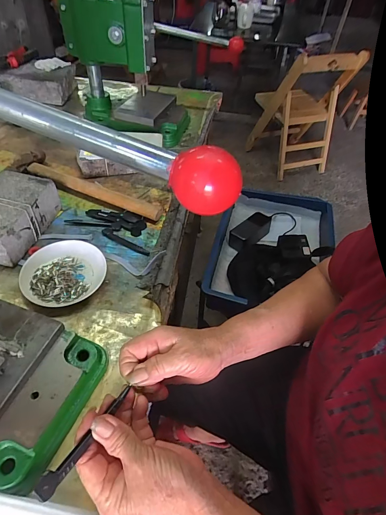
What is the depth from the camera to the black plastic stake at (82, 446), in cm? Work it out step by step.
Edges: (128, 384), (39, 499)
Physical size parallel to the image plane ≈ 11.8 cm
Size in the image = √((128 − 39)² + (499 − 384)²) = 145 px
Focal length ≈ 310 px
Distance from the camera = focal length × physical size ÷ size in the image = 310 × 11.8 ÷ 145 = 25.2 cm
